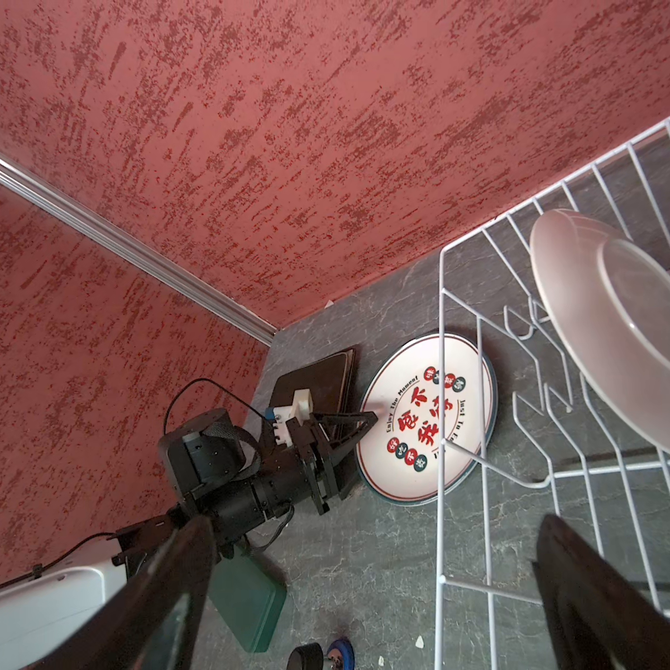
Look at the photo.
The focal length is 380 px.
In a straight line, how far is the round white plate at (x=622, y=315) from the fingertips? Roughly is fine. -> Around 201 millimeters
